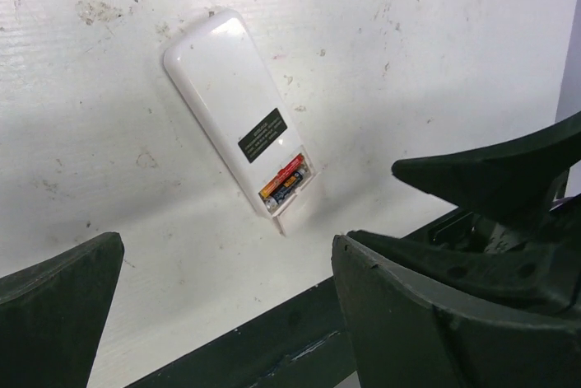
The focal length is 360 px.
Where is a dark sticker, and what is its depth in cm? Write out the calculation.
Location: (270, 128)
Edges: (243, 153), (281, 117)
Span in the image = √((281 - 243)² + (153 - 117)²) = 52 px
True span ≈ 3.6 cm
Distance = focal length × true span / span in the image = 360 × 3.6 / 52 = 24.9 cm
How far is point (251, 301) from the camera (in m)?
0.283
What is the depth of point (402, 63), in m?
0.316
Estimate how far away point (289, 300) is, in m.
0.307
